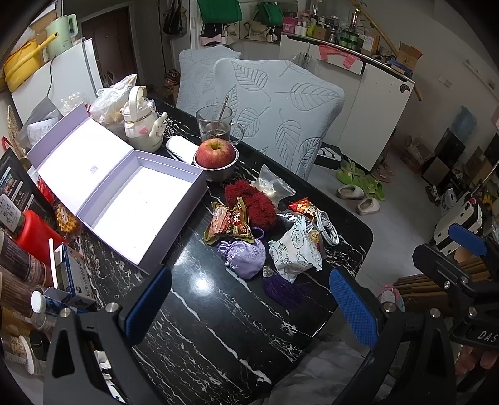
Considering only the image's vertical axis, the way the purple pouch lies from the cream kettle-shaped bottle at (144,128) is down.
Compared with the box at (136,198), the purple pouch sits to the right in the photo.
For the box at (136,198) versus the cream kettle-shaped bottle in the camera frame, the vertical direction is down.
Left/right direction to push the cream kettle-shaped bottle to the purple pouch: right.
